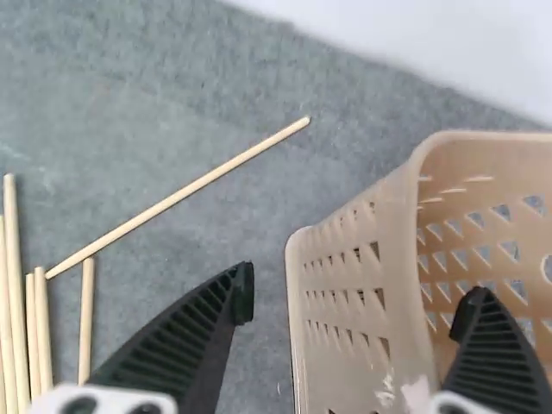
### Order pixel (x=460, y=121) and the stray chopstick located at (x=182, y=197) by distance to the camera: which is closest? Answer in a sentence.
Between pixel (x=460, y=121) and the stray chopstick located at (x=182, y=197), the one that comes first in depth is the stray chopstick located at (x=182, y=197).

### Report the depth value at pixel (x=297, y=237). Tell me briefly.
Pixel (x=297, y=237) sits 256 millimetres from the camera.

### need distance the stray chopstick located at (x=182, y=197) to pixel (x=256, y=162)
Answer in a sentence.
The distance of the stray chopstick located at (x=182, y=197) from pixel (x=256, y=162) is about 55 millimetres.

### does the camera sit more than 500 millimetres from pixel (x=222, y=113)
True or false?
False

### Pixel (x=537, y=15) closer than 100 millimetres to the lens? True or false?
False

